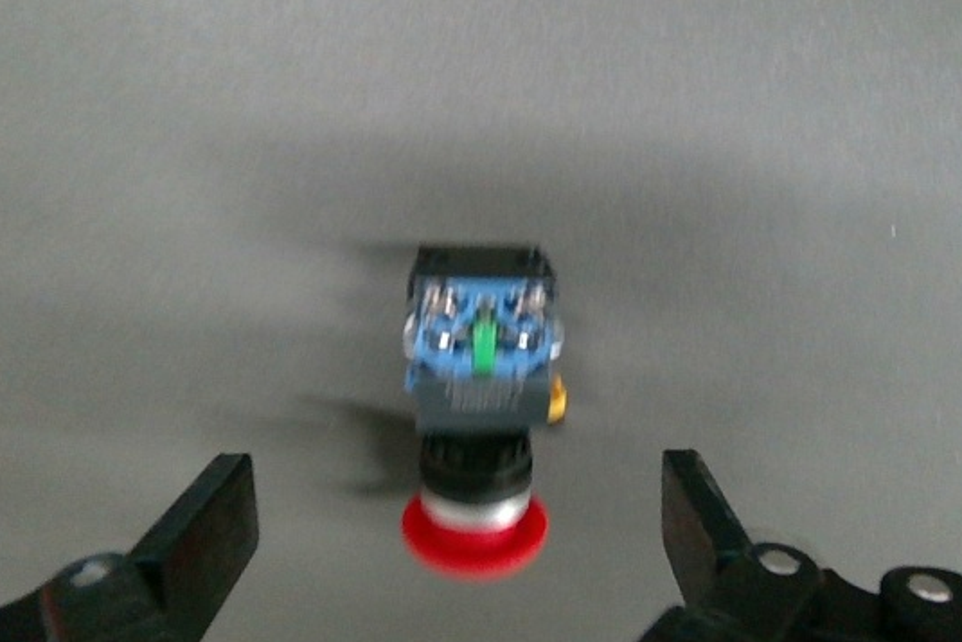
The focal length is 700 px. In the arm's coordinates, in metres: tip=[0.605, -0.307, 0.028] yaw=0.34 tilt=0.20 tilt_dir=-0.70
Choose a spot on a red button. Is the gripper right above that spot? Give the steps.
Red button: pixel (477, 409)
Where the gripper would land: (461, 497)
Gap right in the picture ≈ 0.004 m
Gap up in the picture ≈ 0.024 m
Picture right, in the arm's axes = (cos(yaw), sin(yaw)) = (cos(0.34), sin(0.34)) = (0.943, 0.333)
Picture up, in the arm's axes = (-sin(yaw), cos(yaw)) = (-0.333, 0.943)
Move = gap right × picture right + gap up × picture up = 0.004 × (0.943, 0.333) + 0.024 × (-0.333, 0.943) = (-0.004, 0.024) m
Goal = tip + move = (0.605, -0.307) + (-0.004, 0.024) = (0.601, -0.283) m
Length of the move = √((-0.004)² + 0.024²) = 0.024 m
Lined up (within 0.02 m)? 0.024 ≥ 0.02, so no
